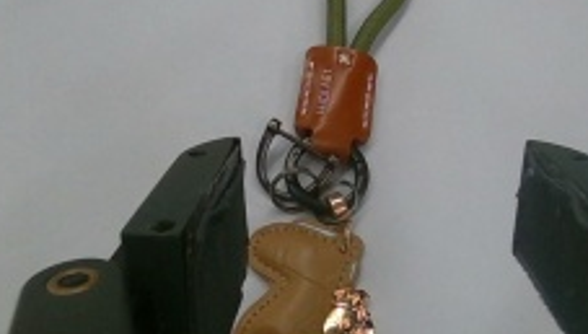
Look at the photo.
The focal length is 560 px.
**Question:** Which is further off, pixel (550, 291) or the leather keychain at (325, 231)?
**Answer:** the leather keychain at (325, 231)

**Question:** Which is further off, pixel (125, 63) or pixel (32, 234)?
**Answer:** pixel (125, 63)

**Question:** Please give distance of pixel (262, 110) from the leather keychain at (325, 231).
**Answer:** 5.0 cm

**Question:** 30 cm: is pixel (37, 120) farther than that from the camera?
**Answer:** no

